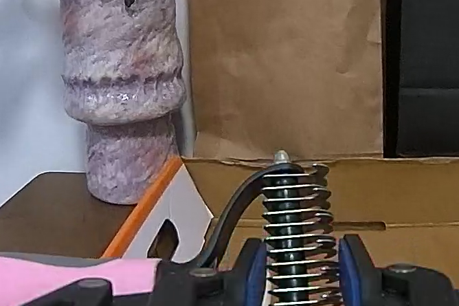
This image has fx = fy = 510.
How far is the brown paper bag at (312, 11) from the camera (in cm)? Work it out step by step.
Physical span ~ 20.2 cm
Endpoints: (189, 14), (380, 10)
Span in the image = sqrt((380 - 189)**2 + (14 - 10)**2) = 191 px
Distance from the camera = focal length * physical span / span in the image = 510 * 20.2 / 191 = 53.9 cm
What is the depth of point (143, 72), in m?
0.476
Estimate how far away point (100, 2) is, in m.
0.444
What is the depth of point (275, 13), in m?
0.512
